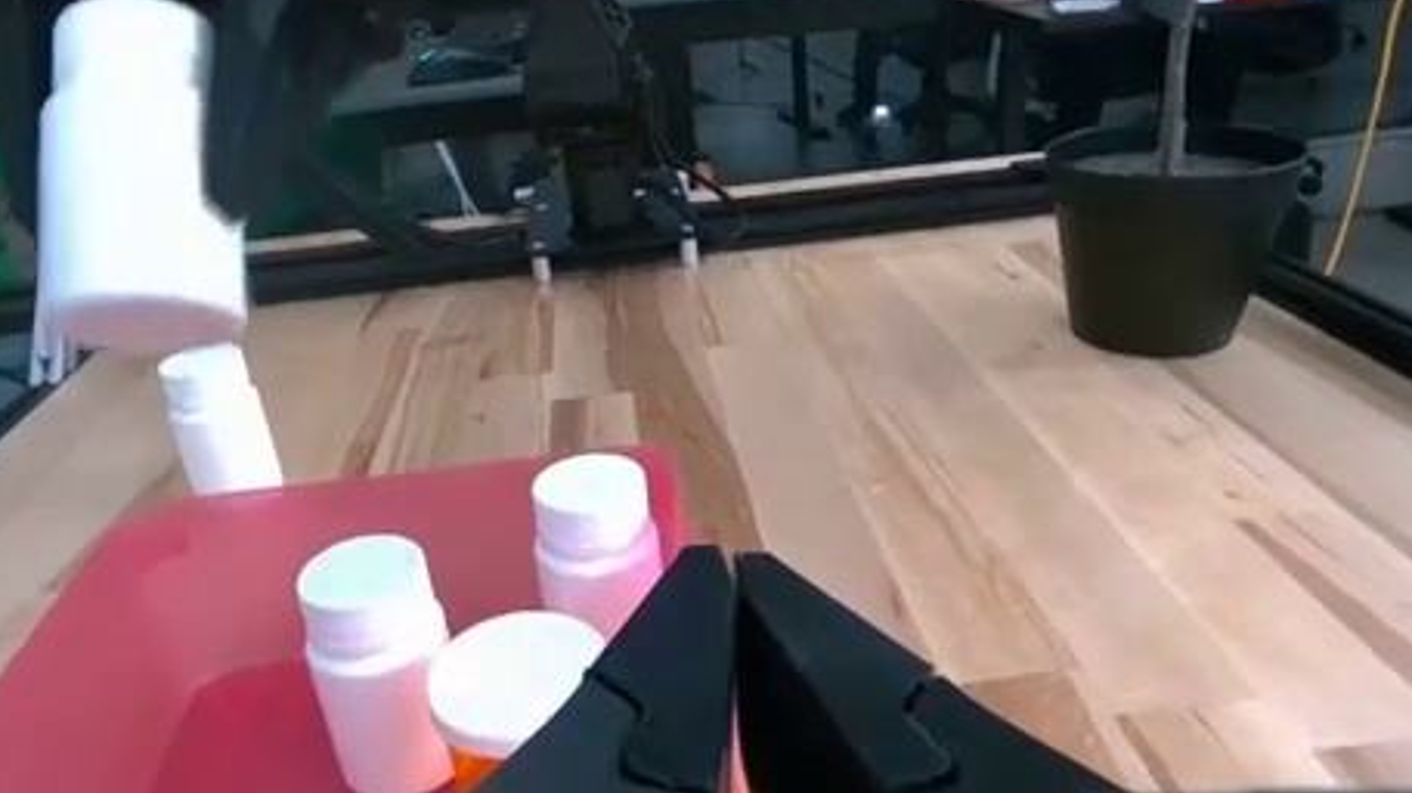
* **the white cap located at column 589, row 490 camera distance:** 31.3 cm
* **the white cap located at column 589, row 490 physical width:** 3.5 cm
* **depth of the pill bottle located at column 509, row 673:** 24.5 cm
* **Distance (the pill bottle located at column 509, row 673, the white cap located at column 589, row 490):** 8.0 cm
